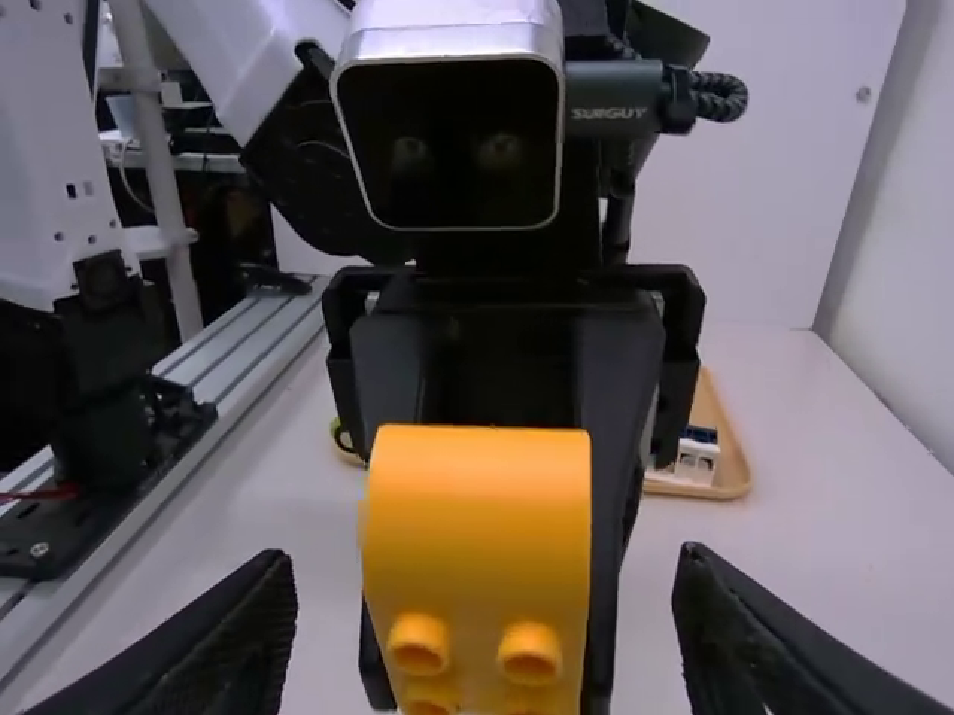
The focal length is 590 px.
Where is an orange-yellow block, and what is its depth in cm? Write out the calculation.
Pixel: (474, 557)
Edge pixels: (362, 568), (588, 573)
Size in pixels = √((588 - 362)² + (573 - 568)²) = 226 px
Real size ≈ 3.1 cm
Distance = focal length × real size / size in pixels = 590 × 3.1 / 226 = 8.1 cm
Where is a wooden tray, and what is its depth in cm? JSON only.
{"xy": [734, 475], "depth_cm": 52.0}
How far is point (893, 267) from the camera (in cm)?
68.0
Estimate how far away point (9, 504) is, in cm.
40.3
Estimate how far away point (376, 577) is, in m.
0.081
